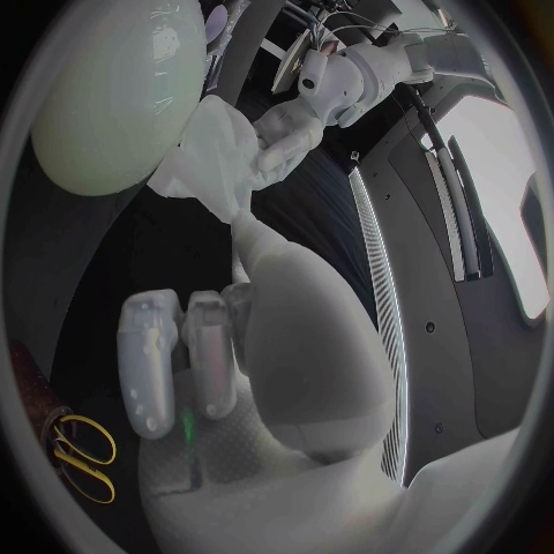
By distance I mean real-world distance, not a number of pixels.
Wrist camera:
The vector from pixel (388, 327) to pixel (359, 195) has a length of 65.6 inches.
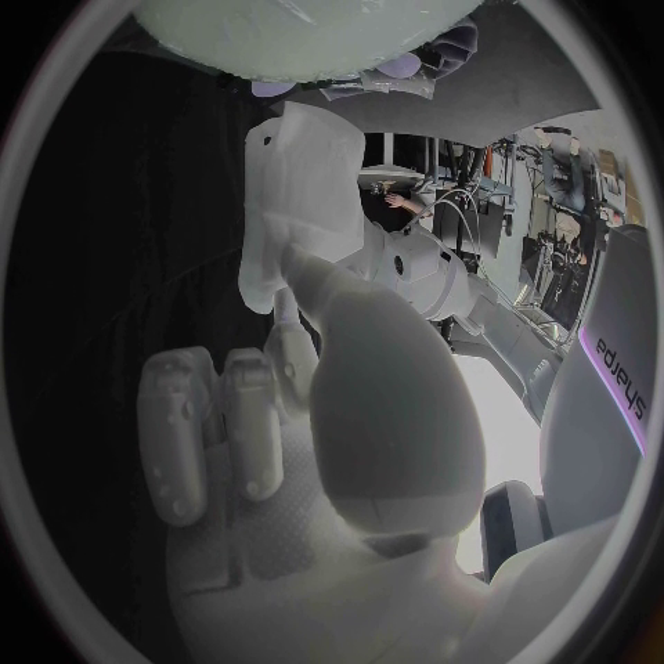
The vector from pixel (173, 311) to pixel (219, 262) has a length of 9.3 inches.
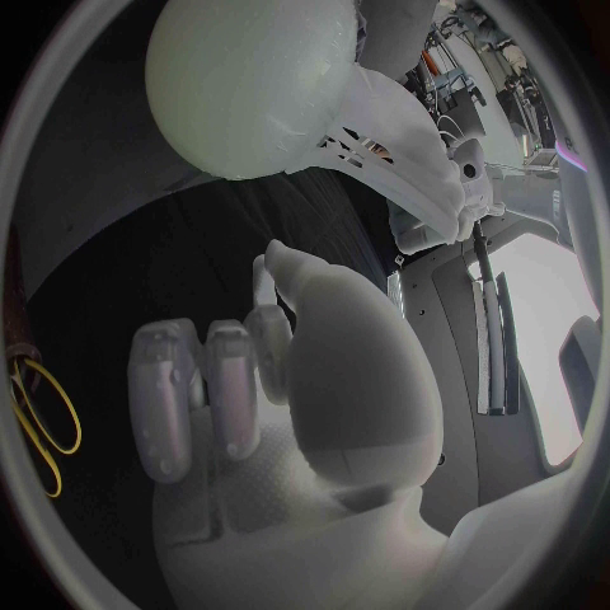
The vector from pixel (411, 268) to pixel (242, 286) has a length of 111.8 inches.
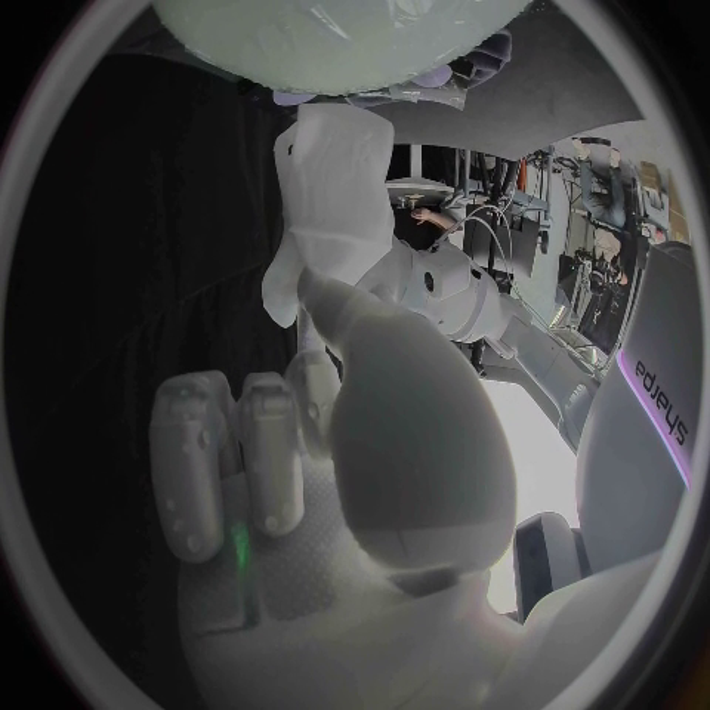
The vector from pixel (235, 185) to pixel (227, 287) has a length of 11.1 inches.
